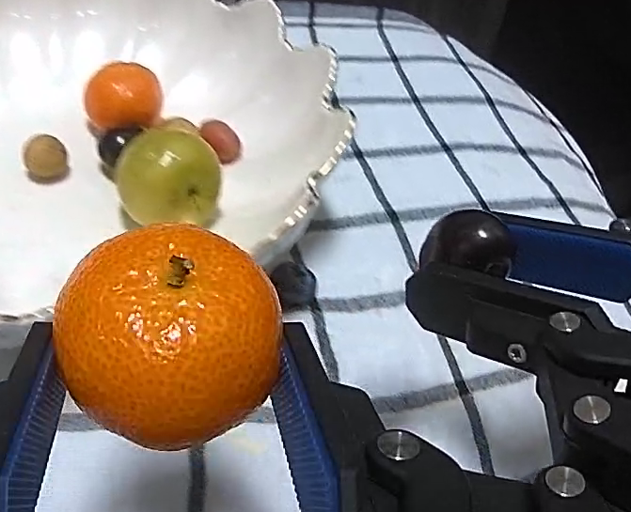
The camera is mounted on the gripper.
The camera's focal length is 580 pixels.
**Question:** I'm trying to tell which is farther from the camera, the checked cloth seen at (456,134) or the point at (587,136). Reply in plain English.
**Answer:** The point at (587,136) sits farther back.

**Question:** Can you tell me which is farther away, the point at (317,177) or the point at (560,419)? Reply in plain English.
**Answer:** The point at (317,177) sits farther back.

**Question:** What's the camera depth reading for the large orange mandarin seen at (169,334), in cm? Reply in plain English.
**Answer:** Maybe 9.6 centimetres.

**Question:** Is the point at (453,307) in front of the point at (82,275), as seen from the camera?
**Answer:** no

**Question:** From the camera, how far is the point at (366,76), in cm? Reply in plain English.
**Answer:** The point at (366,76) sits about 40.7 centimetres away.

